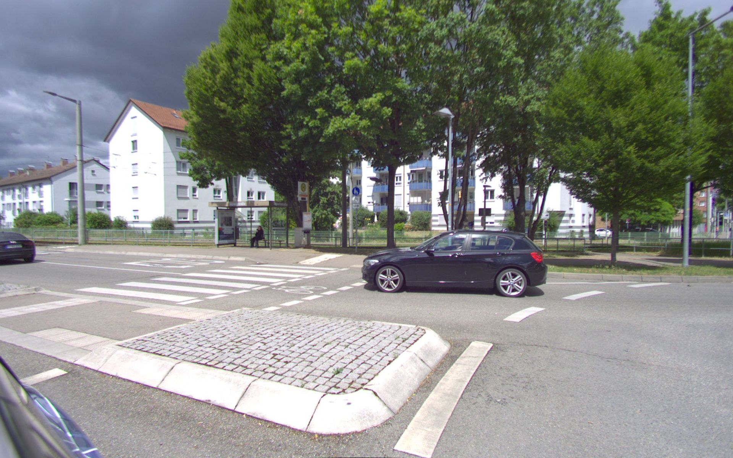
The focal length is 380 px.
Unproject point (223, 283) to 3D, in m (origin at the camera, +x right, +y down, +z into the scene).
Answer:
(-3.64, 1.44, 10.10)

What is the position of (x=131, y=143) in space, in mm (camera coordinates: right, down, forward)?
(-27832, -9909, 46140)

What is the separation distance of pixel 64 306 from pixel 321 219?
27037 millimetres

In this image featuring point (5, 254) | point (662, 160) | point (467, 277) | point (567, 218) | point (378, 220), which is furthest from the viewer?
point (378, 220)

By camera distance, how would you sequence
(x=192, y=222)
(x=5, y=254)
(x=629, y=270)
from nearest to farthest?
(x=629, y=270) → (x=5, y=254) → (x=192, y=222)

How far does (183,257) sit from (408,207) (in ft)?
119

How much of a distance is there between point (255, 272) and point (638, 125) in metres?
12.0

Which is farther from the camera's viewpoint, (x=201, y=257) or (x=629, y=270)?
(x=201, y=257)

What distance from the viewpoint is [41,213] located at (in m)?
52.8

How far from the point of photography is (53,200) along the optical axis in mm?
57872

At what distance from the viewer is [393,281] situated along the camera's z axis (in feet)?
34.1

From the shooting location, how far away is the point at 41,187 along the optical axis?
6108 centimetres

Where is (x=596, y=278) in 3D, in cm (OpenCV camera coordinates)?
(660, 138, 1067)

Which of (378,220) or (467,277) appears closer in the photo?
(467,277)

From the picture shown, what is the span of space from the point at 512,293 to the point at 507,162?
469 inches

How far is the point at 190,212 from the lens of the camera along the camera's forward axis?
4515 centimetres

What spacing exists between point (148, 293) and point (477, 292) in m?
7.42

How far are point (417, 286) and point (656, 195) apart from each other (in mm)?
8778

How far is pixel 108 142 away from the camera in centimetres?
4948

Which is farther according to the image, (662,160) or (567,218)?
(567,218)

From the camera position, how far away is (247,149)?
19.4m

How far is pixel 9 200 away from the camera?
69.8 m

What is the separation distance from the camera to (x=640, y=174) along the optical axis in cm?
1074
